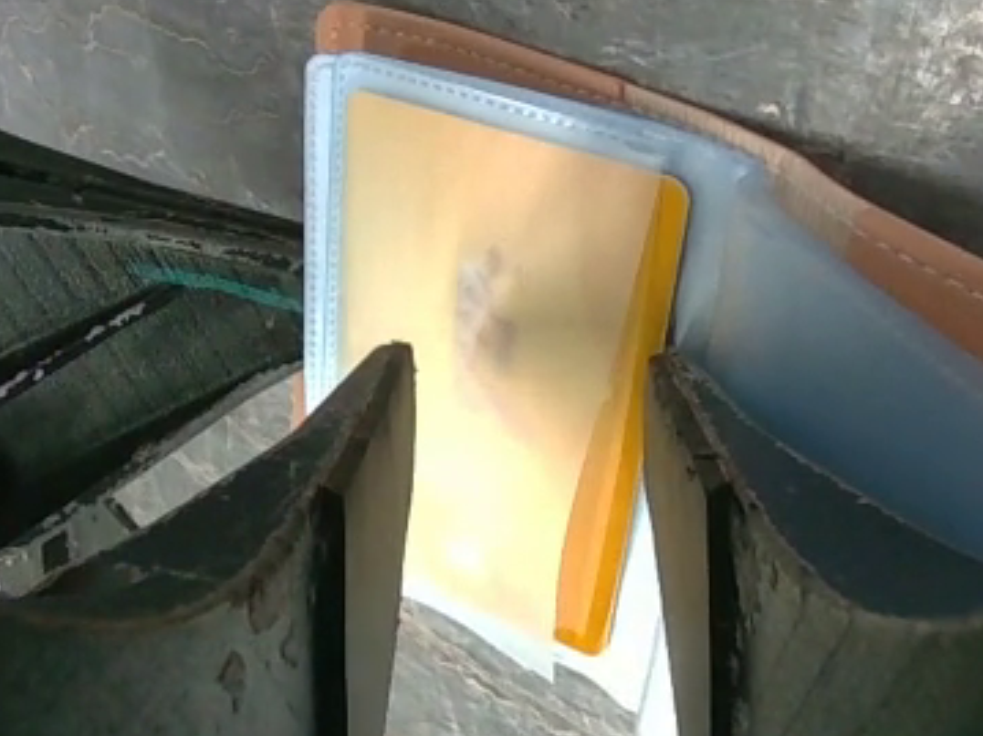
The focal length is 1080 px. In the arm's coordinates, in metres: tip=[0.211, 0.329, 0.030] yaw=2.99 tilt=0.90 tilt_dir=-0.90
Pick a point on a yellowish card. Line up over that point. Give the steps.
Yellowish card: at (505, 253)
Spot straight below the gripper: (553, 357)
Gap right in the image ≈ -0.008 m
Gap up in the image ≈ 0.015 m
Image right, in the arm's axes = (cos(yaw), sin(yaw)) = (cos(2.99), sin(2.99)) = (-0.989, 0.151)
Image up, in the arm's axes = (-sin(yaw), cos(yaw)) = (-0.151, -0.989)
Move = gap right × image right + gap up × image up = -0.008 × (-0.989, 0.151) + 0.015 × (-0.151, -0.989) = (0.006, -0.016) m
New position = tip + move = (0.211, 0.329) + (0.006, -0.016) = (0.217, 0.313) m
Distance to move = √(0.006² + (-0.016)²) = 0.017 m
Already lined up (within 0.02 m)? 0.017 < 0.02, so yes
